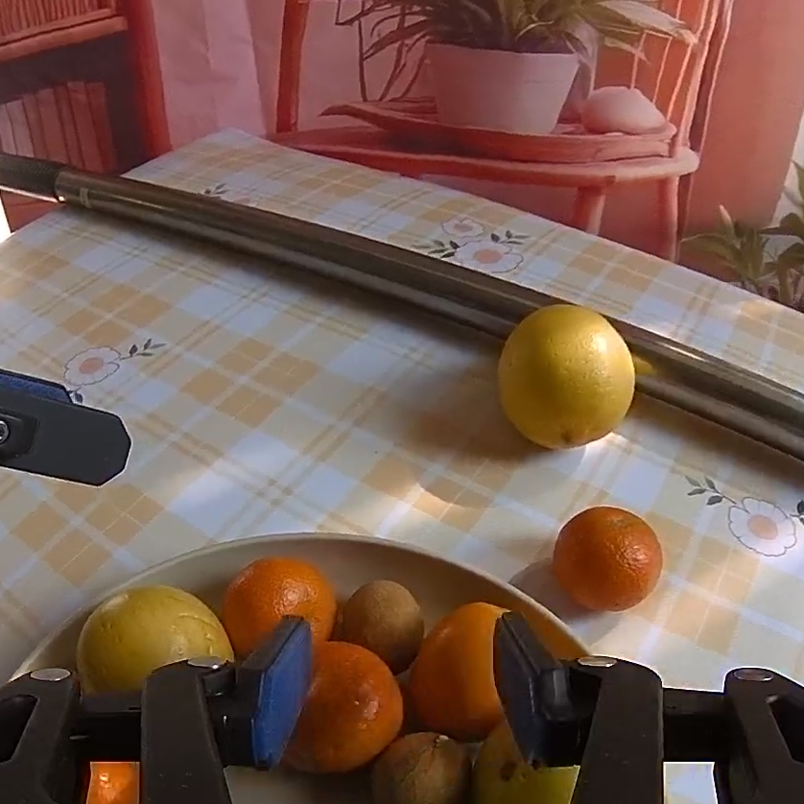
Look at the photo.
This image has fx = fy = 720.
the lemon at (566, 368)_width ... 55 millimetres
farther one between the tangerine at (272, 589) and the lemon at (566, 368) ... the lemon
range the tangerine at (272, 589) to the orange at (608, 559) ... 108 millimetres
